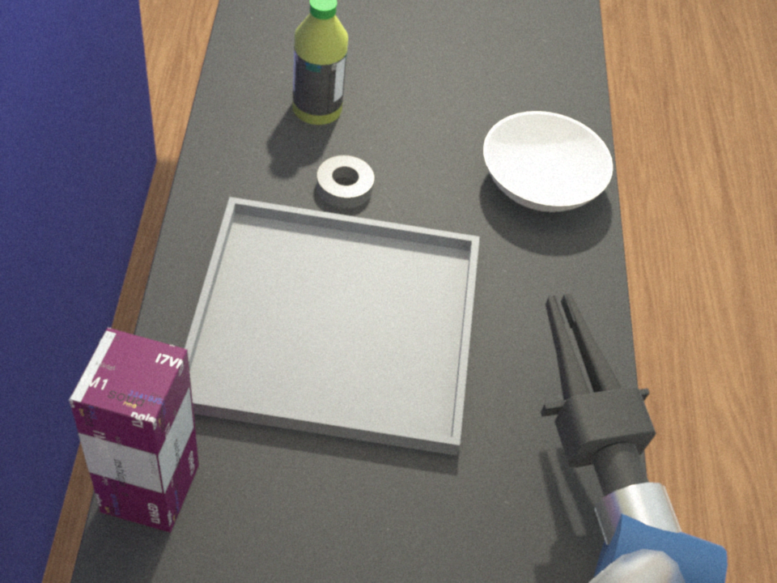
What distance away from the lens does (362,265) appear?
3.799 feet

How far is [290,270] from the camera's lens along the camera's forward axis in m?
1.144

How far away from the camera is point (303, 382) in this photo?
1060mm

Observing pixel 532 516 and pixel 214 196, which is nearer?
pixel 532 516

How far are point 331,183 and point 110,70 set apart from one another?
0.748 metres

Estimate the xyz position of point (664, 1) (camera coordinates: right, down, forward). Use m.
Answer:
(0.734, -0.772, 2.797)

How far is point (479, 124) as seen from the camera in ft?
4.322

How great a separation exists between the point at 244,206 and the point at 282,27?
1.108ft

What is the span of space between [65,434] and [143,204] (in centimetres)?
60.5

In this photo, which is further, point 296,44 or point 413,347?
point 296,44

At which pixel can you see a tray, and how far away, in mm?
(335,326), 1105 mm

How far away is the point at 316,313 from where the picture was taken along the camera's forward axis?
111.3 centimetres

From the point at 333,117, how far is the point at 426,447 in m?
0.463

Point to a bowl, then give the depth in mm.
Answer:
(547, 161), 1283 mm

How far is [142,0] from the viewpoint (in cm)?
259.2

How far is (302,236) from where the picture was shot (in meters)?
1.175

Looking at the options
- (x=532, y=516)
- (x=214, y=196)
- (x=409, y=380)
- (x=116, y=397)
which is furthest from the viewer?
(x=214, y=196)

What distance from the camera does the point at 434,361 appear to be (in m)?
1.090

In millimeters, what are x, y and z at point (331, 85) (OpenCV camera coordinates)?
(-68, -244, 1244)
